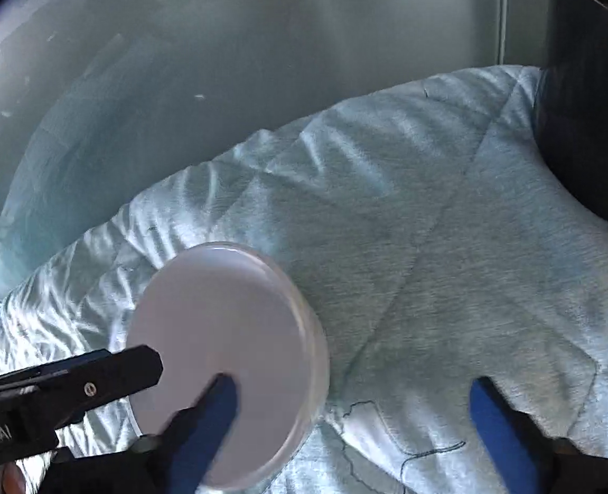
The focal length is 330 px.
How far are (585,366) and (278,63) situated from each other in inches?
14.67

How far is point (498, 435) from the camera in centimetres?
7.5

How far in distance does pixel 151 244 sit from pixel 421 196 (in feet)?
0.612

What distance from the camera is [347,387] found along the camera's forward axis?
138 millimetres

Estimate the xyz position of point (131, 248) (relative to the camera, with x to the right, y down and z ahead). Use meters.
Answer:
(-0.140, -0.003, 0.237)

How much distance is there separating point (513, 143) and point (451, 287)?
0.093 meters

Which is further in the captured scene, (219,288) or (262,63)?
(262,63)

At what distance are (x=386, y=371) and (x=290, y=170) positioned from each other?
0.122 metres

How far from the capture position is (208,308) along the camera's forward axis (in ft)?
0.433

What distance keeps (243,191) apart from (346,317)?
101mm

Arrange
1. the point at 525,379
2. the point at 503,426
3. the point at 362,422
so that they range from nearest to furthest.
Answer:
the point at 503,426, the point at 525,379, the point at 362,422

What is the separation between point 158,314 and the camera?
14.2 centimetres

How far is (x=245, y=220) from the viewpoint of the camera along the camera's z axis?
189 millimetres

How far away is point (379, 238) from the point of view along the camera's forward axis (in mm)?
155

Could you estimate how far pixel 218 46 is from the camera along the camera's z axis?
29.8 cm

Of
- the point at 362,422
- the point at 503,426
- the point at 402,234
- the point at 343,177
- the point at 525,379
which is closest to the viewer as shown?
the point at 503,426

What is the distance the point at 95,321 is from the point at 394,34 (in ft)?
1.297

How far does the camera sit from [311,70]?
0.327 m

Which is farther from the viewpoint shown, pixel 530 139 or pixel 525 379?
pixel 530 139

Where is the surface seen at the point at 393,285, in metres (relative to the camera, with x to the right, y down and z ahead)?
(0.041, 0.017, 0.145)

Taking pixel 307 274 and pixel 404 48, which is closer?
pixel 307 274

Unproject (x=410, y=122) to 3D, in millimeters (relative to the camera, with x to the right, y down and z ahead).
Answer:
(60, -75, 175)

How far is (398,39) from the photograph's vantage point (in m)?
0.288
